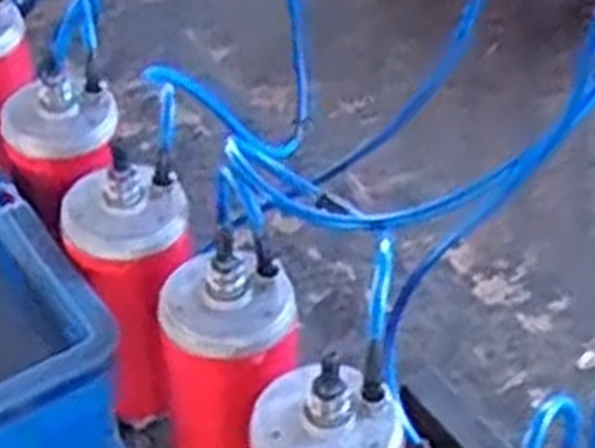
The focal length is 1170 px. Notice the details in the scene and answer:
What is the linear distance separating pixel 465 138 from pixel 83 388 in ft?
1.462

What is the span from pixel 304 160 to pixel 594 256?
0.791ft

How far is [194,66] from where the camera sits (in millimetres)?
1070

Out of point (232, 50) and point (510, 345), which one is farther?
point (232, 50)

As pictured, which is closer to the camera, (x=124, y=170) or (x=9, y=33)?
(x=124, y=170)

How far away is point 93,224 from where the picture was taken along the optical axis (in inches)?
27.37

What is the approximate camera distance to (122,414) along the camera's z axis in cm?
75.7

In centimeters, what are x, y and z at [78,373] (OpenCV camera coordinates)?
(-12.1, 8.2, 63.8)

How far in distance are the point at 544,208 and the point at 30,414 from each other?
48.0cm

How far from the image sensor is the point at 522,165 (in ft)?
2.082

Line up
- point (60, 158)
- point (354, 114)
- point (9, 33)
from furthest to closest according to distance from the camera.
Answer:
1. point (354, 114)
2. point (9, 33)
3. point (60, 158)

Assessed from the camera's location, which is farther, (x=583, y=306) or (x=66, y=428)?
(x=583, y=306)

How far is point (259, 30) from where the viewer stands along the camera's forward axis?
1075 mm

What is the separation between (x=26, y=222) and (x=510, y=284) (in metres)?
0.365

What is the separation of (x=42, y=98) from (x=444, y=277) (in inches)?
13.23

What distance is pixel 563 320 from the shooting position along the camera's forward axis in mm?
851

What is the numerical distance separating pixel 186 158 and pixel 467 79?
24.6 centimetres

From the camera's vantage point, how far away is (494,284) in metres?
0.878

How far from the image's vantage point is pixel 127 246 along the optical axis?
67.8cm

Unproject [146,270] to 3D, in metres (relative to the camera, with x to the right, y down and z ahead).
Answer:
(-0.089, 0.027, 0.685)

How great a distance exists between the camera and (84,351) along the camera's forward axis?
2.089ft

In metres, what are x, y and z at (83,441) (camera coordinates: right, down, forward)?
(-0.126, 0.128, 0.680)

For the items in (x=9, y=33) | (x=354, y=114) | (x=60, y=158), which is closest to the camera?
(x=60, y=158)
